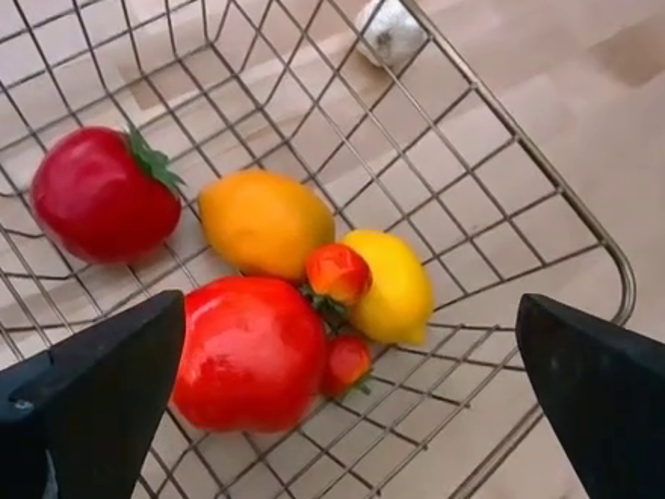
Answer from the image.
How much distance separates the camera from the yellow lemon near (393, 286)? Report lengths in inches. -> 10.0 inches.
Does the extended centerline of the gripper come within 2 inches of the yellow lemon near (393, 286)? Write 1 for yes and 0 for no. -> 0
